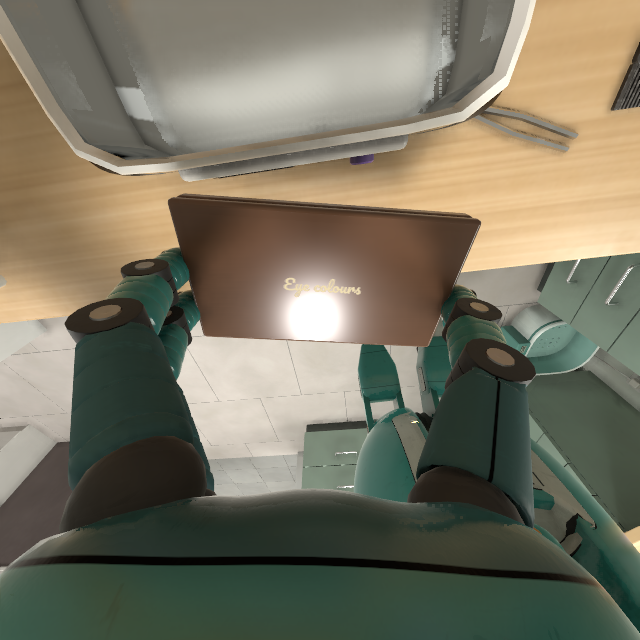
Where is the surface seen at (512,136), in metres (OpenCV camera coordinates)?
(0.140, -0.133, 0.176)

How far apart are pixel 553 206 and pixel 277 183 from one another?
0.23 m

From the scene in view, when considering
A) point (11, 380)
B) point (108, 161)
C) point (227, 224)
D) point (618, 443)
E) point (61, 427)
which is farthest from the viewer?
point (61, 427)

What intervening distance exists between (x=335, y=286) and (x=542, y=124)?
0.20 meters

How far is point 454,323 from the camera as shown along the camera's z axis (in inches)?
4.04

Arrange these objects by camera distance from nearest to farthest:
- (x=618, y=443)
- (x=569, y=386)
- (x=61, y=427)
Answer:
(x=618, y=443), (x=569, y=386), (x=61, y=427)

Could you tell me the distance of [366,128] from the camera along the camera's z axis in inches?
4.55

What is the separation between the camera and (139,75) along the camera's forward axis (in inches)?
5.65

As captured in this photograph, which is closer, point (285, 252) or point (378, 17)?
point (285, 252)

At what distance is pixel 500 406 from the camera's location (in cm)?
6.1

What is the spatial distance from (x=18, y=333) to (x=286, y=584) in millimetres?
1995

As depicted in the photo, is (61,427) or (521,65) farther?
(61,427)

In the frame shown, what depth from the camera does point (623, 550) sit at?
28.2 cm

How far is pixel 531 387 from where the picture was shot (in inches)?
54.44

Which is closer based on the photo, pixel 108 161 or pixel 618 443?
pixel 108 161

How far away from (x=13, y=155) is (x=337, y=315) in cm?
28.1

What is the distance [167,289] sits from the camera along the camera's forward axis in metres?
0.09

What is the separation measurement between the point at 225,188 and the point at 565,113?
255 millimetres

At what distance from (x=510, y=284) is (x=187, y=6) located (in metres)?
1.49

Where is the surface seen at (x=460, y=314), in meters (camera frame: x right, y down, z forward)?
(0.060, -0.002, 0.104)

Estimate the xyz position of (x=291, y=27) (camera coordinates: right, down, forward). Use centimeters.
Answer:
(-1.6, -16.0, 13.2)

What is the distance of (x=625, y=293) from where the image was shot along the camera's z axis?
79.1 cm

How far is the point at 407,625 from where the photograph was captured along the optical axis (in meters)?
0.02
